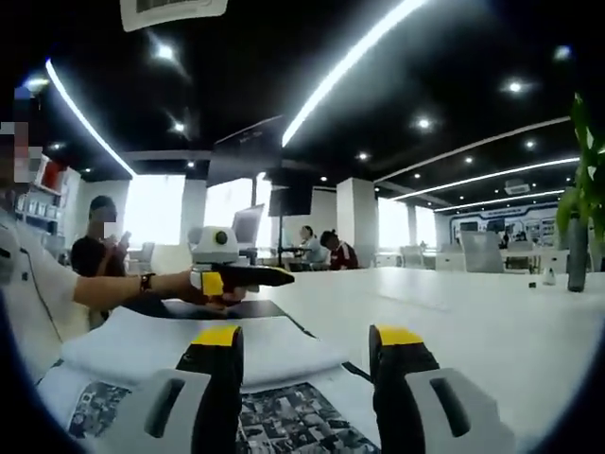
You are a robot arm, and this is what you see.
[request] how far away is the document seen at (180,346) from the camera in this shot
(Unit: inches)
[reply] Depth: 6.6 in.
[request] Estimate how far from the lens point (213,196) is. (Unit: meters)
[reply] Maybe 4.397 m.
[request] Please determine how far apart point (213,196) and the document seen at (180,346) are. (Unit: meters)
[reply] Roughly 4.834 m.
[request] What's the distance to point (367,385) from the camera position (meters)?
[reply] 0.129 m.
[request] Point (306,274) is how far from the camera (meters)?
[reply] 0.857 m or so.
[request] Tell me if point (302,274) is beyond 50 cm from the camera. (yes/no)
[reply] yes
